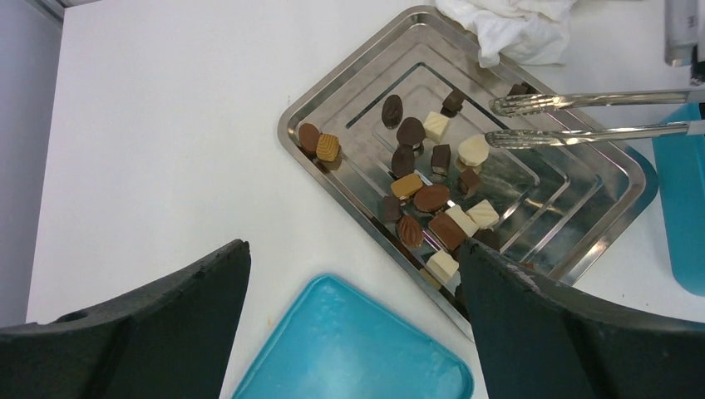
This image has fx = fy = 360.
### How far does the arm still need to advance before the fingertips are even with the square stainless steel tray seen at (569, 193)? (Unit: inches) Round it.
6 in

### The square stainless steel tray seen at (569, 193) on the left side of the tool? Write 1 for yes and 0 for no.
0

